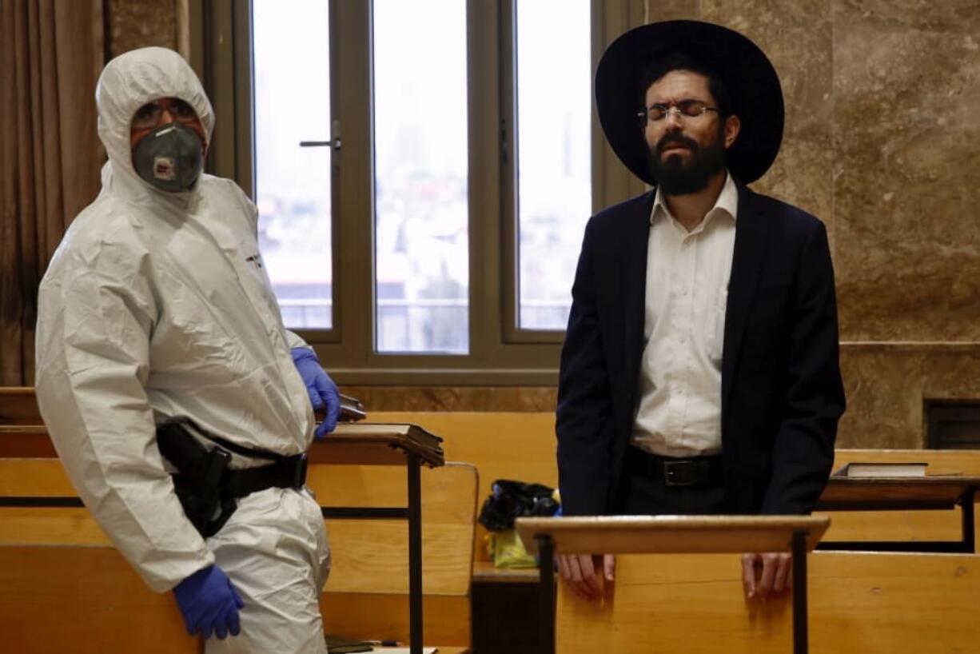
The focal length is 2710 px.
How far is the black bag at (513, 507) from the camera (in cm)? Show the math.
Opposite edges: (478, 521), (557, 495)
Actual size ≈ 25.2 cm
Apparent size = √((557 - 478)² + (521 - 495)²) = 83 px
Depth = focal length × actual size / apparent size = 2710 × 25.2 / 83 = 822.8 cm
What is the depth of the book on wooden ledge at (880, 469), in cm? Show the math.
Opposite edges: (835, 471), (926, 471)
Actual size ≈ 21.4 cm
Apparent size = 926 - 835 = 91 px
Depth = focal length × actual size / apparent size = 2710 × 21.4 / 91 = 637.3 cm
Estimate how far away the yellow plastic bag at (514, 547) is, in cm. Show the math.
Opposite edges: (489, 555), (535, 556)
Actual size ≈ 13.8 cm
Apparent size = √((535 - 489)² + (556 - 555)²) = 46 px
Depth = focal length × actual size / apparent size = 2710 × 13.8 / 46 = 813.0 cm
